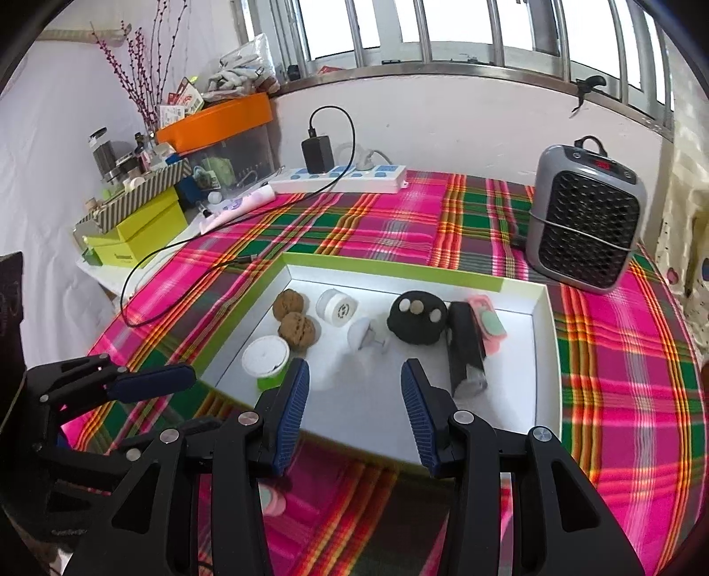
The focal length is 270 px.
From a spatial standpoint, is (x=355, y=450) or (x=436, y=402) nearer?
(x=436, y=402)

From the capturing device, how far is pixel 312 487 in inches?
5.34

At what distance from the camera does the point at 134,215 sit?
1.132 ft

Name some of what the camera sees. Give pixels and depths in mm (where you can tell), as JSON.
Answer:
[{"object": "pink tag", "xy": [488, 325], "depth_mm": 174}, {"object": "trailing cable", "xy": [167, 248]}, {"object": "black bar", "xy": [464, 349], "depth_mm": 159}, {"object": "grey heater", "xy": [586, 216]}, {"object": "green-and-white cup", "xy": [266, 362], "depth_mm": 168}, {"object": "white knob", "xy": [366, 333], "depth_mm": 190}]

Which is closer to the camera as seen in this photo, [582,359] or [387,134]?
[582,359]

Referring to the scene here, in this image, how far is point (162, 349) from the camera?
0.775 ft

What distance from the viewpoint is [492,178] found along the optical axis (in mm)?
462

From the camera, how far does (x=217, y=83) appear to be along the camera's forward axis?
1.205ft

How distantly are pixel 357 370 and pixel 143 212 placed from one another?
45.8cm

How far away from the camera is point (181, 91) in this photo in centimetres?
36.7

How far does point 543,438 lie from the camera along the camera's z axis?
60 mm

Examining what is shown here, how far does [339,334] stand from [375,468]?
11.0 cm

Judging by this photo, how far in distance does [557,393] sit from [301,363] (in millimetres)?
144

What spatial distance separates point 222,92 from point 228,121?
67 mm

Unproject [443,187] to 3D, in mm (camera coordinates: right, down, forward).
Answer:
(150, -180, 406)

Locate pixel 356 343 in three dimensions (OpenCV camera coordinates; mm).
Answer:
(3, 33, 193)

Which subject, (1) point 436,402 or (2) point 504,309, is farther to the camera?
(2) point 504,309

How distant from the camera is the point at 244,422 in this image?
7.5 centimetres
